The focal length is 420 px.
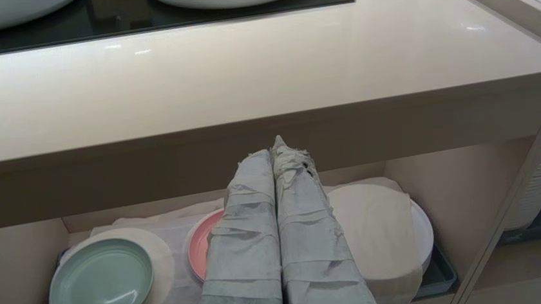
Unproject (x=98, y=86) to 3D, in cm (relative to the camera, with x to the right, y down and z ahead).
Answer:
(-20.6, -7.9, 48.8)

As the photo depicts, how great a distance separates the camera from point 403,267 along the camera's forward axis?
75.5 cm

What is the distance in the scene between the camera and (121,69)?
0.520 m

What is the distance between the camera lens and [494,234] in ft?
2.268

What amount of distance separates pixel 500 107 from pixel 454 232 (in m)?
0.348

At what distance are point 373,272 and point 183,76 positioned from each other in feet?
1.619

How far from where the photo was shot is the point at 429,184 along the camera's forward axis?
83.7 cm

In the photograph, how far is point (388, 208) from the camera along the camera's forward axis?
87.0 centimetres

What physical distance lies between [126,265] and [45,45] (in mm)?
404

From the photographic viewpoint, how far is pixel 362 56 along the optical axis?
1.696 feet

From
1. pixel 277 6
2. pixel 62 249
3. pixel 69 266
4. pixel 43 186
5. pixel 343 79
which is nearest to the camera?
pixel 43 186

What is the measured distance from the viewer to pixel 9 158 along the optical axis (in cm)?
38.6

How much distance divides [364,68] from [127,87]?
0.276 meters

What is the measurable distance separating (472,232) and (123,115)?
0.604m

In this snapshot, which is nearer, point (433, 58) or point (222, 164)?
point (222, 164)

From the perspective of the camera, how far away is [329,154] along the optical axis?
47.9cm

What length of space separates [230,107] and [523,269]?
73.0 cm

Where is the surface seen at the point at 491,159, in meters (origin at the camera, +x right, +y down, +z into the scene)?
(0.333, 0.012, 0.650)

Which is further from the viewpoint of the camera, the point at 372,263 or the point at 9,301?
the point at 372,263

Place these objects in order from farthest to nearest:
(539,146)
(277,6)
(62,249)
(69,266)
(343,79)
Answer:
(62,249), (69,266), (277,6), (539,146), (343,79)

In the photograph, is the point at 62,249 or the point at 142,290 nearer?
the point at 142,290

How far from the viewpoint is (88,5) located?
70.1 centimetres

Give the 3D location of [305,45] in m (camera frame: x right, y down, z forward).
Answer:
(0.044, -0.136, 0.546)
